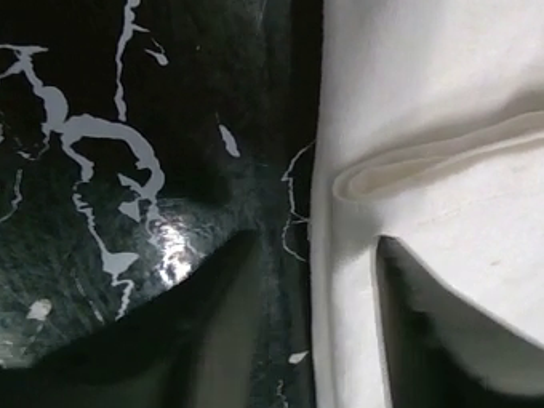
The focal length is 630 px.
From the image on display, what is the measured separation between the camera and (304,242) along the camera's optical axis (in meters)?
0.177

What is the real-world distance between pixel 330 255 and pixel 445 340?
8.1 centimetres

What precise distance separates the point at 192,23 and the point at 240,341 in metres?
0.071

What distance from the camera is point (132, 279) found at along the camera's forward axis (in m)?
0.158

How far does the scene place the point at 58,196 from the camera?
0.134 meters

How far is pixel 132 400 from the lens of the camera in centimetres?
6.5

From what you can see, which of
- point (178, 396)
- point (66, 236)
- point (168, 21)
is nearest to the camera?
point (178, 396)

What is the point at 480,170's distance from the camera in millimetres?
167

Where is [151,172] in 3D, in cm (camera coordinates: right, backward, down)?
(-2.6, -14.0, -0.7)

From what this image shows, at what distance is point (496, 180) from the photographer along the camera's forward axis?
17.3 cm

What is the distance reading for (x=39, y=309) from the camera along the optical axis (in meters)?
0.151

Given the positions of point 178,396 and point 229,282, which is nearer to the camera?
point 178,396

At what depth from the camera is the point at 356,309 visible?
0.590ft

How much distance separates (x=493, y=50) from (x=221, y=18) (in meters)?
0.070

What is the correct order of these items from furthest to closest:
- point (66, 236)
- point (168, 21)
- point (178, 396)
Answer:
point (66, 236), point (168, 21), point (178, 396)

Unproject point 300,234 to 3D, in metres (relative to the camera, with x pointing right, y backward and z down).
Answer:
(0.008, -0.174, 0.008)

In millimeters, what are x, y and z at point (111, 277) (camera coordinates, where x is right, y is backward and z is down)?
(-38, -154, 17)

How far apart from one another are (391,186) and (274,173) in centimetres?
3.0

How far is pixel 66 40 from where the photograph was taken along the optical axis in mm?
114

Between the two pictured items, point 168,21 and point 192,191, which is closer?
point 168,21

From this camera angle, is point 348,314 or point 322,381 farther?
point 322,381

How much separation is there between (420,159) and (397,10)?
4.2cm

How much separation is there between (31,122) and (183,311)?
51mm
